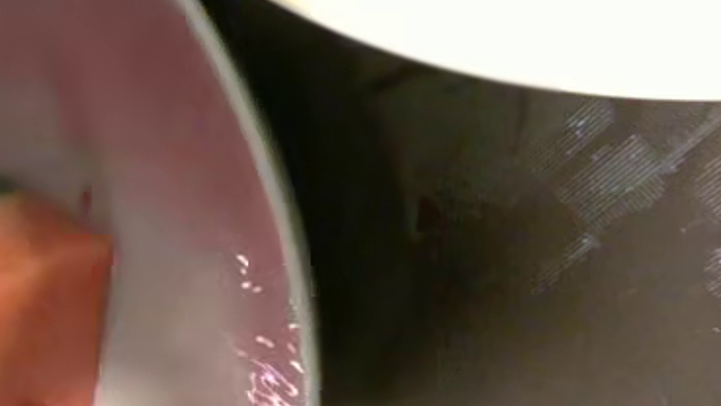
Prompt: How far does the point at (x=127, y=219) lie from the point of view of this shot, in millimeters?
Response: Approximately 111 millimeters.

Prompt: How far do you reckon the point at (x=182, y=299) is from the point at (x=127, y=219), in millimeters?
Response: It comes to 18 millimeters.

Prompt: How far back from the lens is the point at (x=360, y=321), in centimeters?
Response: Its depth is about 10.3 centimeters.

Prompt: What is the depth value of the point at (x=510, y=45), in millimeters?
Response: Estimated at 79 millimeters.

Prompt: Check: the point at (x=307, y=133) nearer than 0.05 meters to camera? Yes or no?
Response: No.

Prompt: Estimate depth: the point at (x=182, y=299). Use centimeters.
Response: About 11.0 centimeters from the camera.

